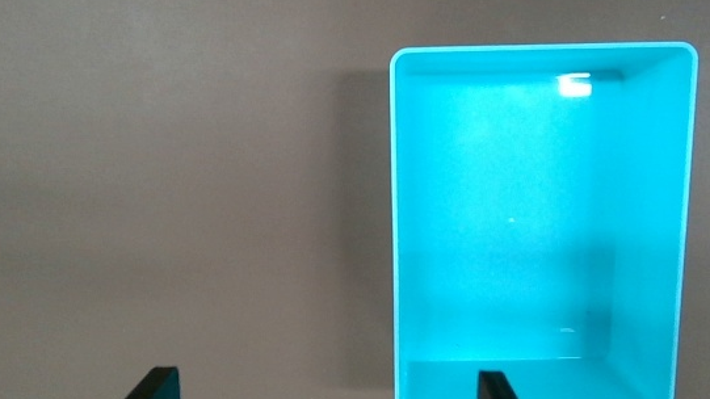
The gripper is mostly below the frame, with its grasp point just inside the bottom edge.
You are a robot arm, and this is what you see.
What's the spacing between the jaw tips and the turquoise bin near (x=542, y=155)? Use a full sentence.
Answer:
From the end effector fingertips to the turquoise bin it is 40.2 cm.
